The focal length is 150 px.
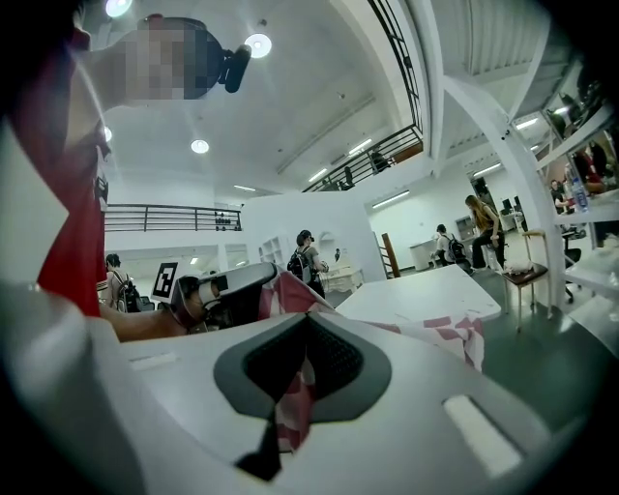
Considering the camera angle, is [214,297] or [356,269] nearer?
[214,297]

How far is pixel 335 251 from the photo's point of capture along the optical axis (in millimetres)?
2159

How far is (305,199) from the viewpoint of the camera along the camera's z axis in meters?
2.382

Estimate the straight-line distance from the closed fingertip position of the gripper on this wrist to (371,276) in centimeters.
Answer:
203.4

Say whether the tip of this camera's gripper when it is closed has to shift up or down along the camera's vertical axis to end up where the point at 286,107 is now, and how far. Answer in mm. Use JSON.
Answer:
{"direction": "up", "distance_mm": 3676}

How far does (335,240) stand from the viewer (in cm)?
215.2

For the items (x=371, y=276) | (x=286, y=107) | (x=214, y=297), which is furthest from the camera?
(x=286, y=107)

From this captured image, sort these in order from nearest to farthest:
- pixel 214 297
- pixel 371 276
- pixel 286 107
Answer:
pixel 214 297, pixel 371 276, pixel 286 107

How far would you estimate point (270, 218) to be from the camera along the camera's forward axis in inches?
112.61

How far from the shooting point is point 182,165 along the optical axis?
3.403 metres

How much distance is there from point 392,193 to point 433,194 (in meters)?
1.148

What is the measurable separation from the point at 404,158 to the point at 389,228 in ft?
6.326

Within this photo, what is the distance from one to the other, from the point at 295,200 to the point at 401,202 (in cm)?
306.8

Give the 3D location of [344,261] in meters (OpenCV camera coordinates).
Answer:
(0.513, 0.268, 2.089)

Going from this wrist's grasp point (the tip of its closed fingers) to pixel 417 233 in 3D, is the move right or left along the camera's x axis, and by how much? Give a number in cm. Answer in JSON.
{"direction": "right", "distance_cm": 293.9}

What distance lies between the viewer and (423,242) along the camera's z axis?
3170 millimetres

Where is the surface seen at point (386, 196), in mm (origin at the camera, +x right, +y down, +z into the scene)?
(2208, -1337, 3828)

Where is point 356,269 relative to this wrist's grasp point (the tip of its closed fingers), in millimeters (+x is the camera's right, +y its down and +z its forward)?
(671, 318, 1900)

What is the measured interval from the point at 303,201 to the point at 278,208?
59.2cm

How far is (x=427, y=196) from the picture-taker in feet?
10.492

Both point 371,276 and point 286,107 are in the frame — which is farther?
point 286,107

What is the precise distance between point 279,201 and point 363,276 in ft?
6.483

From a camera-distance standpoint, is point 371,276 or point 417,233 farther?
point 417,233

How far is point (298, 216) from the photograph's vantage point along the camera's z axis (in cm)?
248.1

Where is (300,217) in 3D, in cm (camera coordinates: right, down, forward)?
(-15.8, -44.6, 246.2)

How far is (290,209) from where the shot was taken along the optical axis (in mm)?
2566

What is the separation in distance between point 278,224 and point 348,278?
162.2 cm
